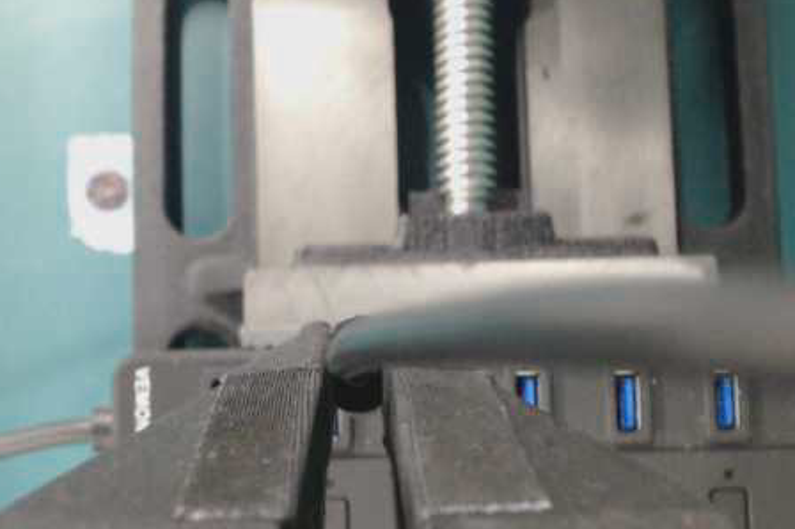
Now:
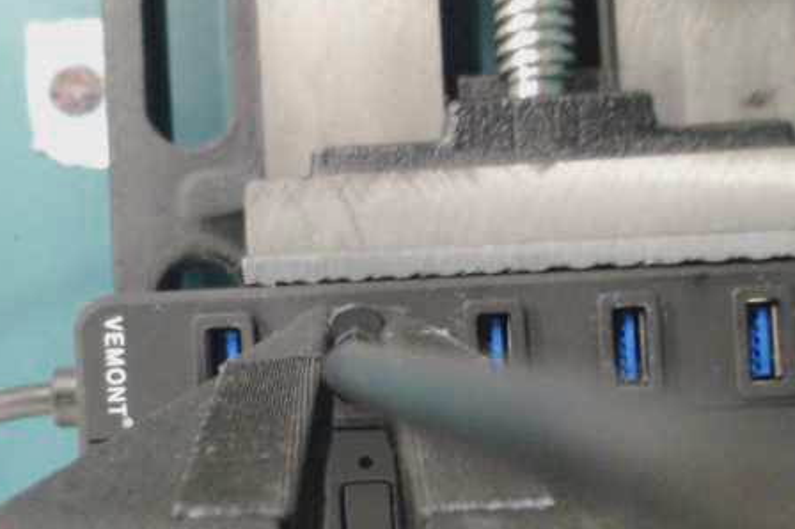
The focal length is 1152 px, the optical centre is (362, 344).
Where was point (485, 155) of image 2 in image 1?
[425, 256]
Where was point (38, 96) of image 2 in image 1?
[76, 194]
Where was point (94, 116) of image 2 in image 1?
[122, 212]
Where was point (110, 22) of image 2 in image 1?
[138, 138]
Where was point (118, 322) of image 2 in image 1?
[145, 372]
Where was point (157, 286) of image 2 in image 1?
[168, 348]
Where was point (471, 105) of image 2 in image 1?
[416, 218]
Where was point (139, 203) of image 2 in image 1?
[155, 282]
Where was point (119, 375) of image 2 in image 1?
[145, 412]
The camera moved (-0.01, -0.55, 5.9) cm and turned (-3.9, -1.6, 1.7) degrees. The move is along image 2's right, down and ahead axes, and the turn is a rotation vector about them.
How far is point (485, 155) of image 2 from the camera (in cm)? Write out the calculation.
Match in image 1: (425, 256)
Lens distortion: small
With the camera's turn undone = (425, 256) rotated by (3.9, 1.6, -1.7) degrees = (454, 174)
Shift in x = 454 - 485 = -31 px
Pixels from centre = 454 - 362 = 92 px
Depth = (focal length * move right - pixels from centre * move ahead) / shift = (1152 * (-0.01) - 92 * 5.9) / (-31) = (-11.52 - 542.8) / (-31) = -554.32 / (-31) = 17.9 cm
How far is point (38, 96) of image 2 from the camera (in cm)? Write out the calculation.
Match in image 1: (76, 194)
Lens distortion: small
With the camera's turn undone = (76, 194) rotated by (3.9, 1.6, -1.7) degrees = (101, 123)
Shift in x = 101 - 38 = 63 px
Pixels from centre = 101 - 362 = -261 px
Depth = (focal length * move right - pixels from centre * move ahead) / shift = (1152 * (-0.01) - (-261) * 5.9) / 63 = (-11.52 - (-1539.9)) / 63 = 1528.38 / 63 = 24.3 cm
